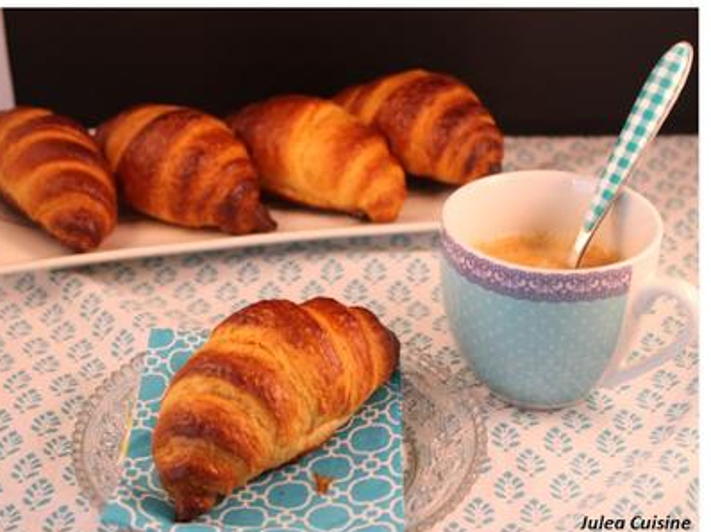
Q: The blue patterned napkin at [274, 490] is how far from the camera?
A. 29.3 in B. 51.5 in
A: A
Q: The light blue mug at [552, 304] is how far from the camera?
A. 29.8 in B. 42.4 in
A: A
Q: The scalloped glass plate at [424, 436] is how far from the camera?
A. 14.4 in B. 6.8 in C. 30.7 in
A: C
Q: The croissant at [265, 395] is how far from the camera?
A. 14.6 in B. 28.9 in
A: B
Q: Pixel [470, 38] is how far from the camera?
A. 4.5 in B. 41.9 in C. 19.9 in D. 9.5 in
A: B
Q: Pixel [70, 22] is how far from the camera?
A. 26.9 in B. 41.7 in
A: B
